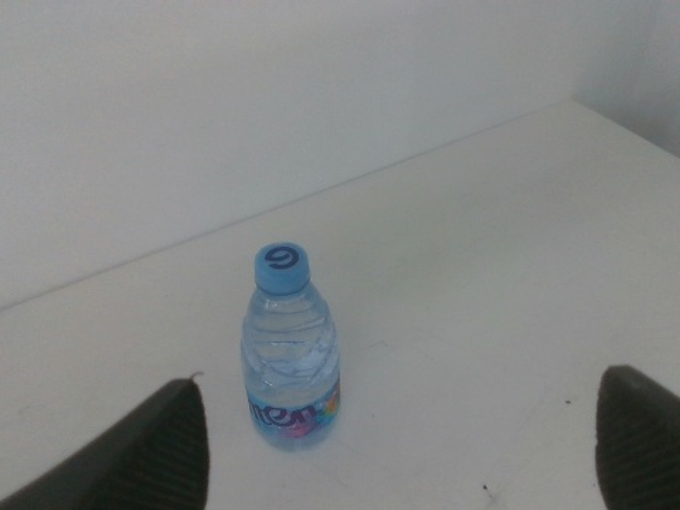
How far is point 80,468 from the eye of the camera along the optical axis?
87mm

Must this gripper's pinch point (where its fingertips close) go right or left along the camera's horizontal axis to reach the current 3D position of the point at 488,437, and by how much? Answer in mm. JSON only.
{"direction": "right", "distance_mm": 98}

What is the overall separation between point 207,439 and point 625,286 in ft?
1.771

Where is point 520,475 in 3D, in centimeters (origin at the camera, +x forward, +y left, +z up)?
(44.7, -12.7, -15.6)

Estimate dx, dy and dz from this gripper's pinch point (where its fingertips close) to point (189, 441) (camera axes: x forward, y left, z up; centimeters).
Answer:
(-1.0, 3.7, 0.0)

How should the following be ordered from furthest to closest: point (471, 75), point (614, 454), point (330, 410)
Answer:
point (471, 75)
point (330, 410)
point (614, 454)

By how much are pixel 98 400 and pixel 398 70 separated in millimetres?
429

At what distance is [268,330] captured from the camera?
388mm

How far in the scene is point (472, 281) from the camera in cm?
59.5

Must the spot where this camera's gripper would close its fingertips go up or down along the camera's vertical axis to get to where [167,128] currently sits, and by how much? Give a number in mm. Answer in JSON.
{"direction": "up", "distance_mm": 143}

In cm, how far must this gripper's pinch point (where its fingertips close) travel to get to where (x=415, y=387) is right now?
40.1

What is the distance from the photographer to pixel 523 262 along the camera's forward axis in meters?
0.608

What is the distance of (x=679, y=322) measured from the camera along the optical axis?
0.543 meters

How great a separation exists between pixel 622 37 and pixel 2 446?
0.843 meters

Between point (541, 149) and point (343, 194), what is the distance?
9.76 inches

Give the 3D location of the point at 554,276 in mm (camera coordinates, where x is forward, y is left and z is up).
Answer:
(592, -201, -21)

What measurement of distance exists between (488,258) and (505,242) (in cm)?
3.1

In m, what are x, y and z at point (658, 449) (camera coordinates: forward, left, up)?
(0.094, -0.047, -0.029)

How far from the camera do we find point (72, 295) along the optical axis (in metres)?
0.608

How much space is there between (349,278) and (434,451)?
0.646ft

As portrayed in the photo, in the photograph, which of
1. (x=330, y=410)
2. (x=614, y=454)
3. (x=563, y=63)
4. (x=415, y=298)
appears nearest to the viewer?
(x=614, y=454)

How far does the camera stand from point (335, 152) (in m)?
0.698

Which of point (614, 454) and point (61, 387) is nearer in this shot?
point (614, 454)

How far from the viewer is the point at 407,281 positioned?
601 mm

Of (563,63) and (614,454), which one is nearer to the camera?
(614,454)

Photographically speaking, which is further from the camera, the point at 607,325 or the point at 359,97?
the point at 359,97

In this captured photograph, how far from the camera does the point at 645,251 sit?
61.0cm
